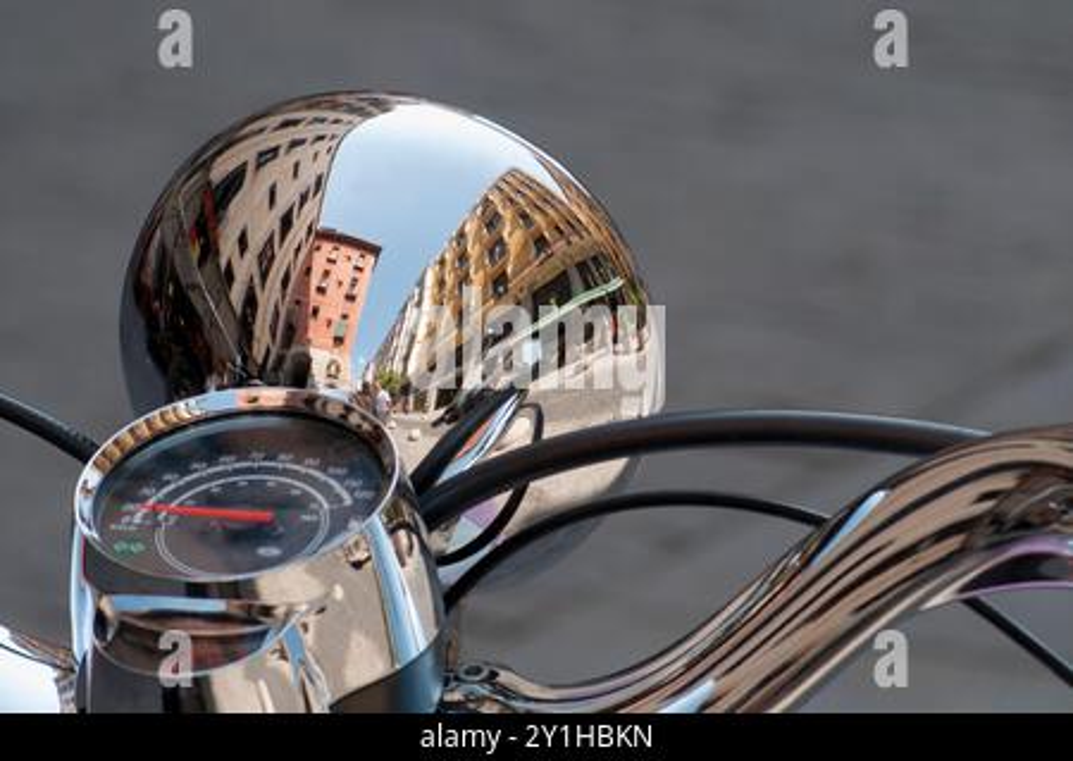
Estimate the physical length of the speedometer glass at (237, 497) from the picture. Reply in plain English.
close to 0.077 m
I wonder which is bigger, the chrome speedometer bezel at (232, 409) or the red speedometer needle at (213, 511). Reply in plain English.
The chrome speedometer bezel comes out bigger.
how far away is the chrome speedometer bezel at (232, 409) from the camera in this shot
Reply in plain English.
About 0.789 m.
